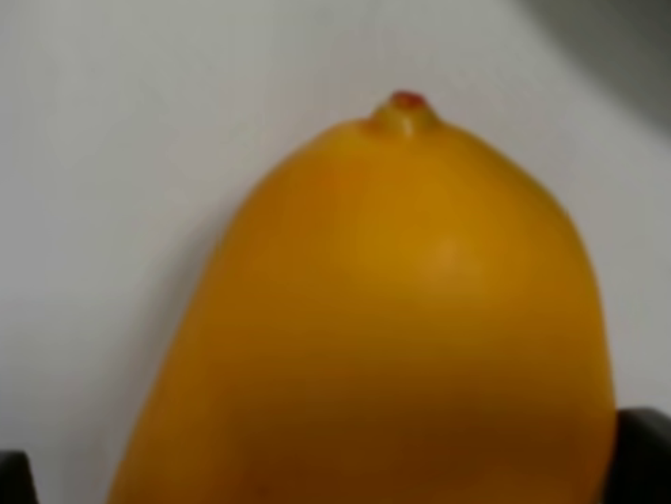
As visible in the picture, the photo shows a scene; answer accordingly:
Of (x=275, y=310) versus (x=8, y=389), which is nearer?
(x=275, y=310)

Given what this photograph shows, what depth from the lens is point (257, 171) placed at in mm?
167

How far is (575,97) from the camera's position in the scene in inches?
6.33

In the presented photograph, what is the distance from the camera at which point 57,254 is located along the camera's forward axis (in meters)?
0.17

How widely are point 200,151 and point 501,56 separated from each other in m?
0.06

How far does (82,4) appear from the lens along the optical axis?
159 millimetres

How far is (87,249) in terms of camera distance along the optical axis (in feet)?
0.57

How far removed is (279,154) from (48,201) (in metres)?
0.05

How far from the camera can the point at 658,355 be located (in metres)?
0.17

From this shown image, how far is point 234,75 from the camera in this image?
16.2 centimetres

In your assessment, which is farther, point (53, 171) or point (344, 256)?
point (53, 171)

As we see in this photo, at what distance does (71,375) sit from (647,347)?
0.407ft

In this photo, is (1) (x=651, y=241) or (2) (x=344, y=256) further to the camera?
(1) (x=651, y=241)

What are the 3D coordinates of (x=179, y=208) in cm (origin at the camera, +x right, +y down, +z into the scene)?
(-3.2, -0.9, 17.0)

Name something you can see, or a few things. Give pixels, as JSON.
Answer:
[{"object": "mango", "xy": [387, 374]}]

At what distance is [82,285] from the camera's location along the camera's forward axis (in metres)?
0.17

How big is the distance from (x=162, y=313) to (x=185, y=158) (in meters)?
0.03

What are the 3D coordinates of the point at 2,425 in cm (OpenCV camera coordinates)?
(-7.6, 4.0, 18.6)
